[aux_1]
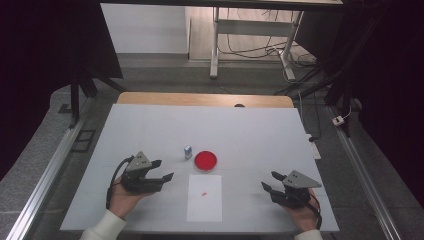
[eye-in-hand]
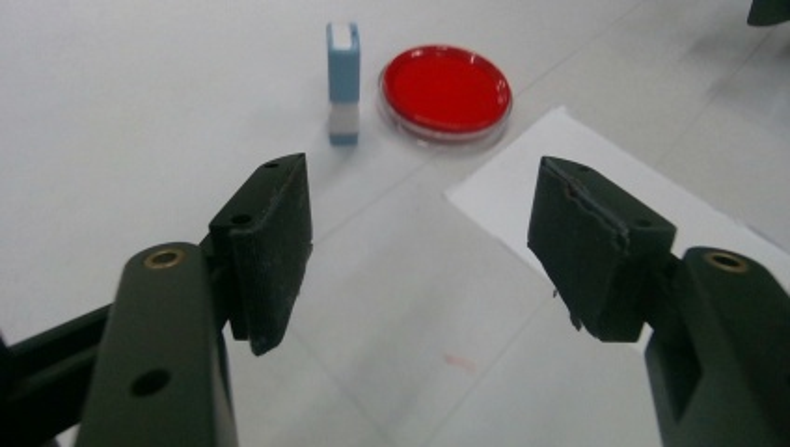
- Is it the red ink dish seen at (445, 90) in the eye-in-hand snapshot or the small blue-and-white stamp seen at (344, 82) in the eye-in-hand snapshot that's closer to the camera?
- The small blue-and-white stamp.
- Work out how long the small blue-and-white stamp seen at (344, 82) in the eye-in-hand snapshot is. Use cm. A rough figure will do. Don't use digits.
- Six centimetres.
